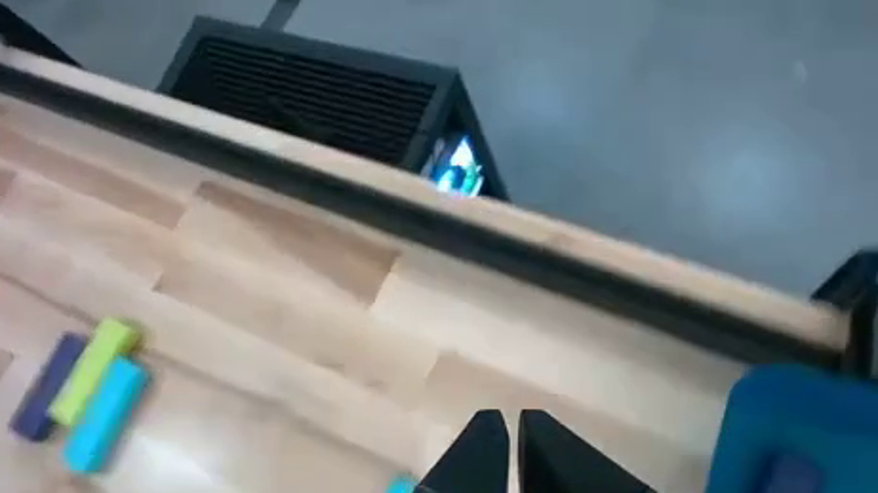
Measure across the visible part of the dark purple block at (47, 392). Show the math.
Physical size ≈ 7.7 cm
Opposite edges: (25, 437), (77, 333)
Apparent size = √((77 − 25)² + (437 − 333)²) = 116 px
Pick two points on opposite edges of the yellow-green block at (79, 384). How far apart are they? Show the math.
Physical size ≈ 7.9 cm
Opposite edges: (53, 419), (125, 323)
Apparent size = √((125 − 53)² + (419 − 323)²) = 120 px
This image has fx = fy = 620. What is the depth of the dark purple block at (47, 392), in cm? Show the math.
Depth = focal length × physical size / apparent size = 620 × 7.7 / 116 = 41.2 cm
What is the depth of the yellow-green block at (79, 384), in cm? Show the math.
Depth = focal length × physical size / apparent size = 620 × 7.9 / 120 = 40.8 cm
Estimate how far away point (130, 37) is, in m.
1.780
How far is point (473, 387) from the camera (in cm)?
35.9
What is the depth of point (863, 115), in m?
1.180
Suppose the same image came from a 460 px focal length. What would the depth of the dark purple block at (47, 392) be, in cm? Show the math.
Depth = focal length × physical size / apparent size = 460 × 7.7 / 116 = 30.5 cm
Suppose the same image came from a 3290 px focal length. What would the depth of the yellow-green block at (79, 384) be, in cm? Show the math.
Depth = focal length × physical size / apparent size = 3290 × 7.9 / 120 = 216.6 cm
